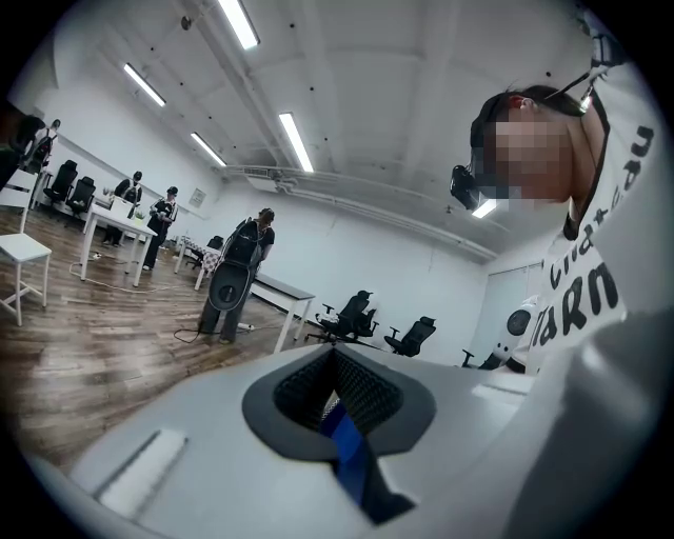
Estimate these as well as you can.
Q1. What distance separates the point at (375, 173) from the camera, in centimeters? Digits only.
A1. 337.8

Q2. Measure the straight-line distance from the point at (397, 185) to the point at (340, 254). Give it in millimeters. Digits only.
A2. 2209

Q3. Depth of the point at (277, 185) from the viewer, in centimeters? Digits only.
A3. 379.8

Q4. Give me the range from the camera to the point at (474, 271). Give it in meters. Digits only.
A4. 3.035

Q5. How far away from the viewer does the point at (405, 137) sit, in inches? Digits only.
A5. 87.0

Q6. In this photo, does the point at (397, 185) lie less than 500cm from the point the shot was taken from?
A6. yes

